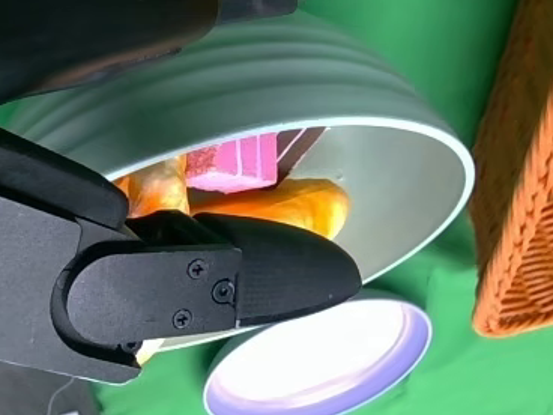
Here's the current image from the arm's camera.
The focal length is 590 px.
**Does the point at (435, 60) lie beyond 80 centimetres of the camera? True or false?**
False

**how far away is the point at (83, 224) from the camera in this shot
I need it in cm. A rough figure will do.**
About 11 centimetres

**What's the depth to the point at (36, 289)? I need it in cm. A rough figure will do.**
About 11 centimetres

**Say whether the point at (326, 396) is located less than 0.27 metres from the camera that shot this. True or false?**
False

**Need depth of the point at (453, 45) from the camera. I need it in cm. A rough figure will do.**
About 32 centimetres

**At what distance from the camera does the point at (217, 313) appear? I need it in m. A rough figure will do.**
About 0.13 metres

